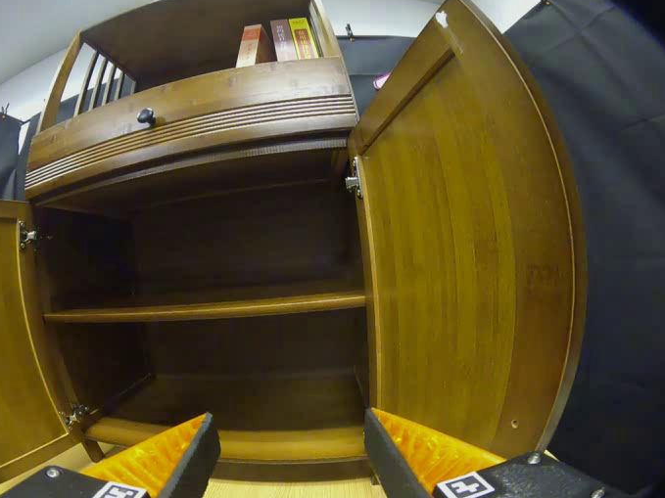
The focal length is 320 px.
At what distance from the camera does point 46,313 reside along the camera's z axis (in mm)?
371

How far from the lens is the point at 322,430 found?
1.564ft

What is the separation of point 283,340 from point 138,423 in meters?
0.426

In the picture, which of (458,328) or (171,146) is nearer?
(458,328)

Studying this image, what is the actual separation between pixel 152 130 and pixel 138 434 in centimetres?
61.5

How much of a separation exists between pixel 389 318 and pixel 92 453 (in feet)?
2.199

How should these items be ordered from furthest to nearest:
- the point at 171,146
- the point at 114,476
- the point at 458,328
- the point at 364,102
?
1. the point at 364,102
2. the point at 171,146
3. the point at 458,328
4. the point at 114,476

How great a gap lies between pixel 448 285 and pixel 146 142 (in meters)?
0.436

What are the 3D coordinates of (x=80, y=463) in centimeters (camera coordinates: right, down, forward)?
(-51.7, 52.6, 34.5)

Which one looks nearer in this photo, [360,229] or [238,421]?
[360,229]

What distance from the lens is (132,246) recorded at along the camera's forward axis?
714mm

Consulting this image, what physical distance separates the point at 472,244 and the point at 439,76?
4.41 inches

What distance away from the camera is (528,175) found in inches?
4.29

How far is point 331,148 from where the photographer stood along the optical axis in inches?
15.98

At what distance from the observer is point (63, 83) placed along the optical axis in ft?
1.314

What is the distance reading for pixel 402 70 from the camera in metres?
0.187

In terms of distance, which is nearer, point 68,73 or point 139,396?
point 68,73

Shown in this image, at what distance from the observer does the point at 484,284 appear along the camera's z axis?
154 millimetres

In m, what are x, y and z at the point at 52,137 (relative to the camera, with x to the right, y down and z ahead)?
(-0.486, -0.250, 0.359)

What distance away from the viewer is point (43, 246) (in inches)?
15.51

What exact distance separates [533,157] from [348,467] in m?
0.616

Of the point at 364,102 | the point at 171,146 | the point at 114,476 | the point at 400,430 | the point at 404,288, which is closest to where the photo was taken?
the point at 114,476

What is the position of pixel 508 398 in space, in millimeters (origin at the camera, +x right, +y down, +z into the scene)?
(93, 80, 122)
